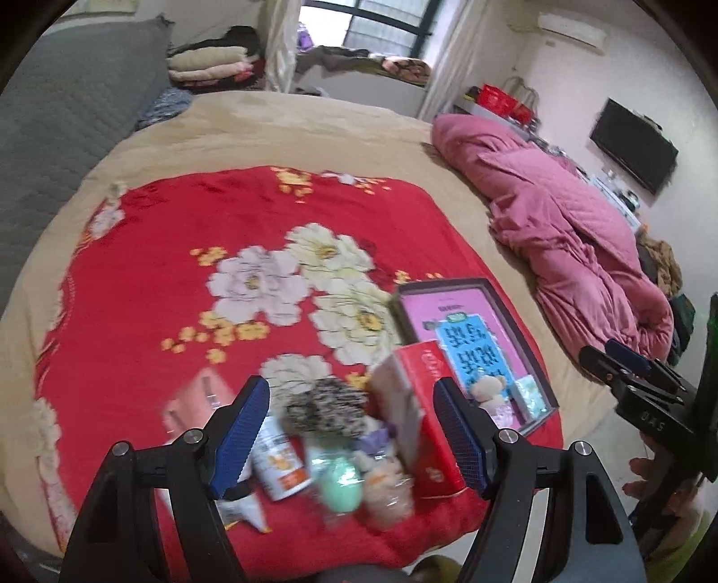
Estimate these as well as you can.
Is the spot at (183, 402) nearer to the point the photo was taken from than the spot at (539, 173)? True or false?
true
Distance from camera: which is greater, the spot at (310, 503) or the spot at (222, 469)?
spot at (310, 503)
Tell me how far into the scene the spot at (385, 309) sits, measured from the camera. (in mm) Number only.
447
